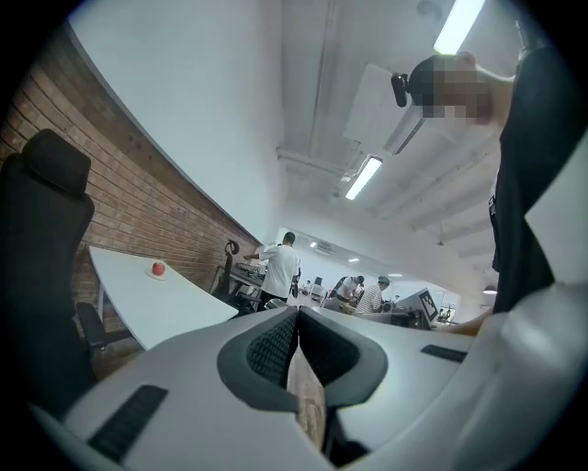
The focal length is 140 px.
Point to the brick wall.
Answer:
(138, 212)

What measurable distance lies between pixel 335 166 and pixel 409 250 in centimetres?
343.2

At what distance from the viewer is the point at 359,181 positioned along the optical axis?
7.160 feet

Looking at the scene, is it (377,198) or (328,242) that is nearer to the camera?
(377,198)

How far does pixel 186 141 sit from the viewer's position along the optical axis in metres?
0.667

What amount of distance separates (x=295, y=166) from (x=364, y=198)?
1781mm

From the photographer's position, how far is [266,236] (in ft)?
11.106

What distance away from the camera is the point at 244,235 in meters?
2.443

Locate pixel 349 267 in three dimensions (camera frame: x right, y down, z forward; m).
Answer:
(2.077, 1.191, 5.213)

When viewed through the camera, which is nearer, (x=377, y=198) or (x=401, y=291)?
(x=377, y=198)

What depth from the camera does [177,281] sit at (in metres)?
0.736

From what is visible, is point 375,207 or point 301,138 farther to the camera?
point 375,207

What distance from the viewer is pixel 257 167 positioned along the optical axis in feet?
5.793

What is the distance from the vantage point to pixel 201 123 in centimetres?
70.1

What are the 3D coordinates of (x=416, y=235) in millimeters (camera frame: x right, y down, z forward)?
(3673, -63, 3489)

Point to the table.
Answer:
(155, 303)

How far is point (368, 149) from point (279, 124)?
133.2 cm

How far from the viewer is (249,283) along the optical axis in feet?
5.968

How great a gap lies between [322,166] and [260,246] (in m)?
2.306
